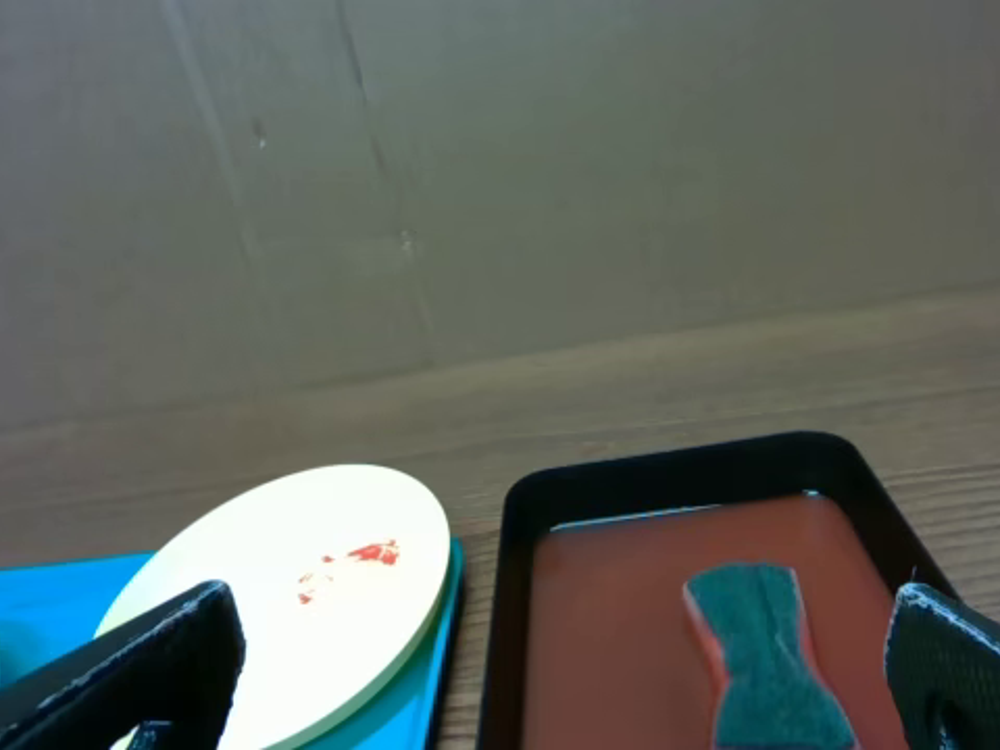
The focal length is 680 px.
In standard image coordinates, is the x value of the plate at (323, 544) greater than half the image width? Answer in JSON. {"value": "no"}
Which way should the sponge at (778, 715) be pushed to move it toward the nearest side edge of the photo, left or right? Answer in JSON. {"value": "right"}
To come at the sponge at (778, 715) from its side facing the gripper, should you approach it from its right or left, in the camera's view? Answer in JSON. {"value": "left"}
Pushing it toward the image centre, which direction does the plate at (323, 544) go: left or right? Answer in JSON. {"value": "right"}
